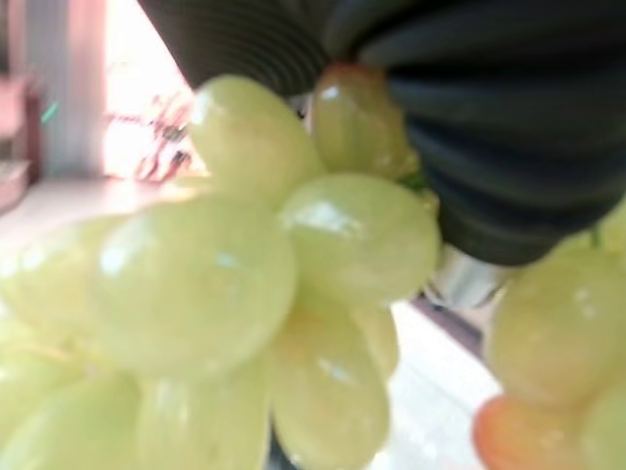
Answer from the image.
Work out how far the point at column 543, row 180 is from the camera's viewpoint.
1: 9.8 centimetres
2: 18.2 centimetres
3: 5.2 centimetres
3
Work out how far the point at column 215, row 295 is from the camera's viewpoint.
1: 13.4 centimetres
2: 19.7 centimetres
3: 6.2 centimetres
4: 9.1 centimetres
3
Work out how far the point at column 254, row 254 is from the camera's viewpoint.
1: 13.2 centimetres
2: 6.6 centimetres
2
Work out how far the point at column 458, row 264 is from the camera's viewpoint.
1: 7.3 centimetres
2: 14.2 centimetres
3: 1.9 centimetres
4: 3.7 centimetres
1
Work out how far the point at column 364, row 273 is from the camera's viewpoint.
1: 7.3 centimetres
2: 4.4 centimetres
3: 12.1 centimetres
1
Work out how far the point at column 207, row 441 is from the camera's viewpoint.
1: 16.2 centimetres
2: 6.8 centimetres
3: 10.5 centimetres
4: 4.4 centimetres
2
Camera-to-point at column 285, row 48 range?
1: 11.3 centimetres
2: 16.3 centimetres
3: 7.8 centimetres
3
